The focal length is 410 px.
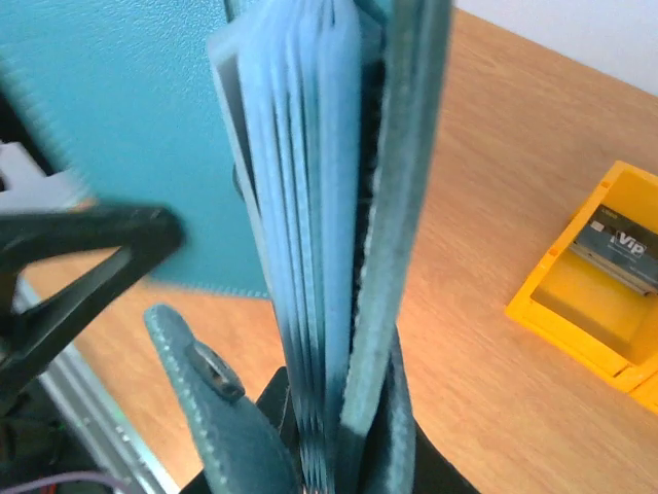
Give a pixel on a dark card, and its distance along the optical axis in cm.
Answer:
(617, 247), 40.4 cm

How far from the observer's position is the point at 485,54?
0.558 meters

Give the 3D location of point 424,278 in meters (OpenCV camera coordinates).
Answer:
(0.108, 0.038, 0.447)

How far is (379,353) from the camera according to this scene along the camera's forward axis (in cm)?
6.3

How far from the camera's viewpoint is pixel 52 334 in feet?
0.410

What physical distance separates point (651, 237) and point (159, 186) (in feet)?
1.542

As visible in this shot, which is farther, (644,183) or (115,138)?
(644,183)

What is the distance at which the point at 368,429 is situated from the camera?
62 mm

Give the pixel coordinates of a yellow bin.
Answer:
(582,320)

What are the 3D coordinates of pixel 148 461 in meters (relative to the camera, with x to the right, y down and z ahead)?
(-0.183, 0.225, 0.413)

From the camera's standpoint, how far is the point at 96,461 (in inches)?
16.49

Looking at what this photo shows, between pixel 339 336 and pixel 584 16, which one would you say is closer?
pixel 339 336

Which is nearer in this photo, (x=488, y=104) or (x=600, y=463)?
(x=600, y=463)

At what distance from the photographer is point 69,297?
0.126 metres

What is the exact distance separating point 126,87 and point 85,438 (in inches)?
18.04

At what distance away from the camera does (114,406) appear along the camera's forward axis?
1.446ft

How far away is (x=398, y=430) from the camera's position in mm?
60

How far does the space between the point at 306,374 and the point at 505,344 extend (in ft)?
1.299

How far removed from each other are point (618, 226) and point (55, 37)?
0.482 m
